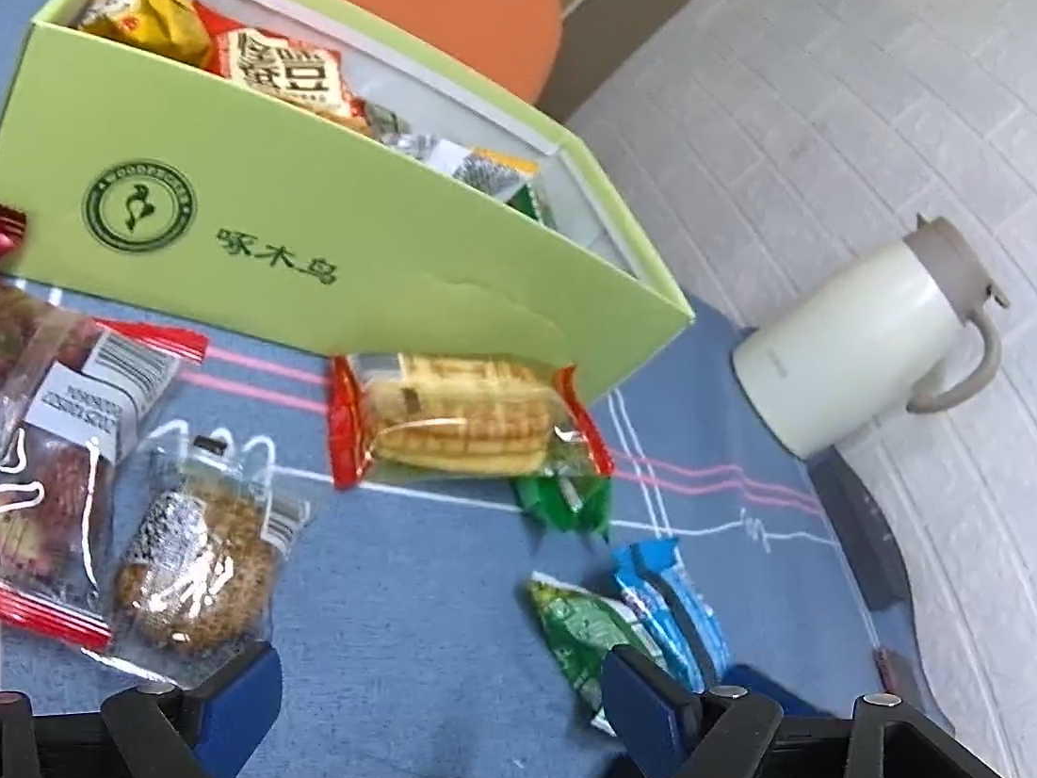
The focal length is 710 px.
If you swept your eyes up from the bottom edge of the picture, which of the white jug or the blue packet at (672,615) would you come to first?
the blue packet
Would denying that the round cookie packet at (200,559) is to the left of the small green packet at (562,503) be a mistake?
yes
Would pushing the white jug to the left, as seen from the camera, move it toward the cracker packet at (462,419)?
yes
Is the right half of the image free of the white jug?
no
If the hand sits mid-frame, which side of it, left or right, has more room to spare because of the round cookie packet at (200,559)?
right
